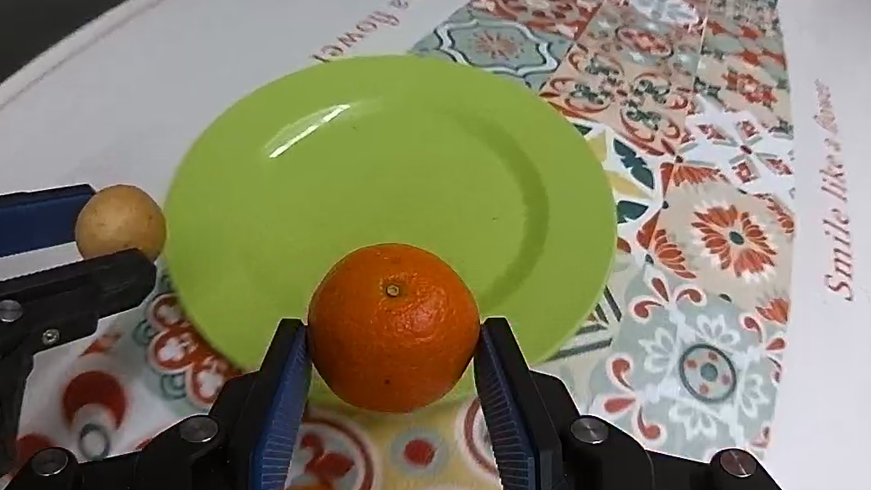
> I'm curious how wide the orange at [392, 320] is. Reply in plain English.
I'd put it at 3.8 cm.
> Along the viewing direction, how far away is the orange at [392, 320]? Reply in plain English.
Its depth is about 10.3 cm.
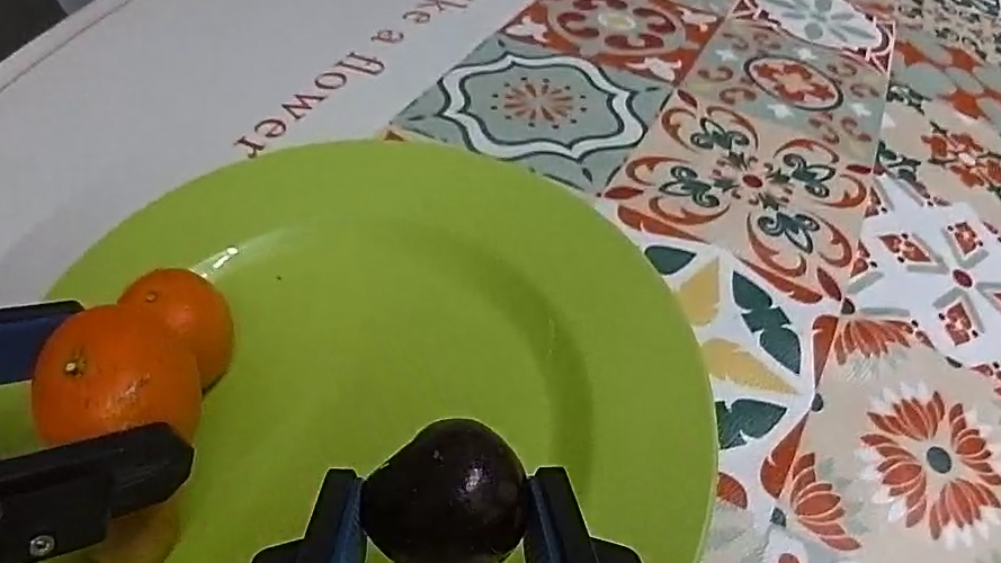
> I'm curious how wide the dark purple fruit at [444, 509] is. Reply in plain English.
I'd put it at 2.8 cm.
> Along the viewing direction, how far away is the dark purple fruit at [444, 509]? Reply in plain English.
Its depth is about 10.8 cm.
